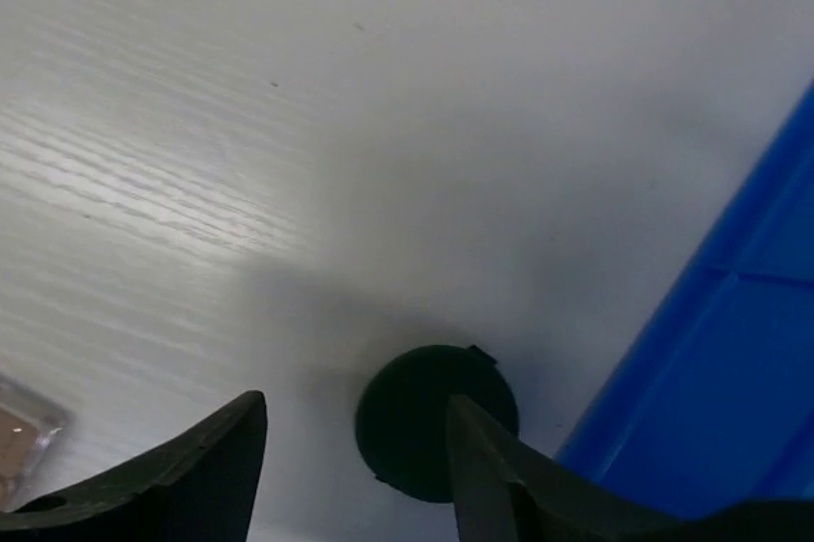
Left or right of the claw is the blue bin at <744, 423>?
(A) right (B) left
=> (A)
